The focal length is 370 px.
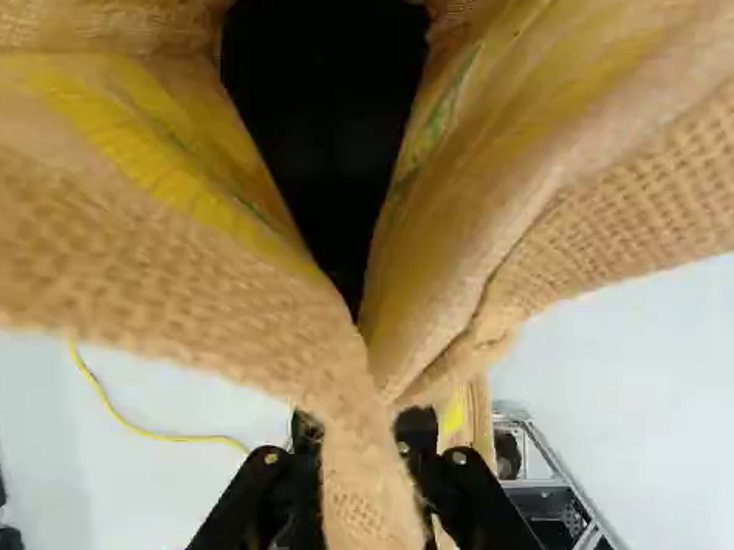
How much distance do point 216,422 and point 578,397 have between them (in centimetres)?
93.1

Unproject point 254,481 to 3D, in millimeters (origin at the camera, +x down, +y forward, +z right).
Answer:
(65, 111, -36)

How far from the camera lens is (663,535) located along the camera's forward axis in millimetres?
917

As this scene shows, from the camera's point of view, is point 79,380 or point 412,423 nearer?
point 412,423

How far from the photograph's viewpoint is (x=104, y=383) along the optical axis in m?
0.970

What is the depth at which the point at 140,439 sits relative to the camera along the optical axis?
0.980 meters

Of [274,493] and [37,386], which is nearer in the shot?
[274,493]

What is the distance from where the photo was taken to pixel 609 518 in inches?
35.92

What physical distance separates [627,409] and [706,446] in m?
0.232

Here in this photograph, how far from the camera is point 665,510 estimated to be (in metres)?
0.909

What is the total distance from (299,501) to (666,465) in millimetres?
1180

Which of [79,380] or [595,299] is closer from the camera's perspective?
[595,299]

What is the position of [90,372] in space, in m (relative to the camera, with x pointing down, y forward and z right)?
(0.266, 0.969, -0.755)

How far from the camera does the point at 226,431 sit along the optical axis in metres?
0.957

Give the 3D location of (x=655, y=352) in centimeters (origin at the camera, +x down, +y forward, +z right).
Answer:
(18.4, 86.6, 68.4)

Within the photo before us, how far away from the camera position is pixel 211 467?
3.190 feet

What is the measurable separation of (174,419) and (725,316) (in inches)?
54.90

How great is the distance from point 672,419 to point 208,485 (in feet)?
4.008

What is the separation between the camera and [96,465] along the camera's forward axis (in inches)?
39.33

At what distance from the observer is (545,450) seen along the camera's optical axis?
0.685 metres

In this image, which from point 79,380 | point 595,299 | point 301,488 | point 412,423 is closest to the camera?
point 301,488

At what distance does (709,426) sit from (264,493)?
3.962ft

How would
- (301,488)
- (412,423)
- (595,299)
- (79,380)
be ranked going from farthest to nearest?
(79,380), (595,299), (412,423), (301,488)
